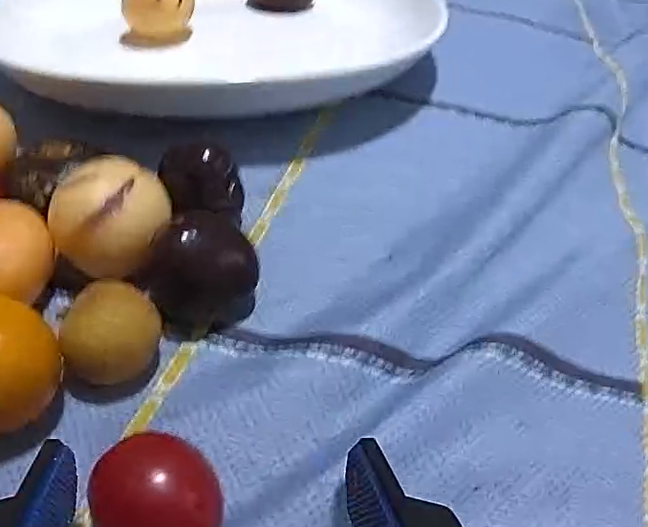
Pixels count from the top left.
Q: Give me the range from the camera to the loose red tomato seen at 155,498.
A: Depth: 11.2 cm.
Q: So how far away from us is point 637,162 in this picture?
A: It's 26.8 cm away.
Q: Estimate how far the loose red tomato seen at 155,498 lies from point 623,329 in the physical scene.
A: Roughly 16.3 cm in a straight line.
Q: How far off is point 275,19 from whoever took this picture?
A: The camera is 33.1 cm from point 275,19.
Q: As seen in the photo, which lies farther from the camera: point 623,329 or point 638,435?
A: Point 623,329 is the farther one.
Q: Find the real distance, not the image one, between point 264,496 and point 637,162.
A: Approximately 24.6 cm.
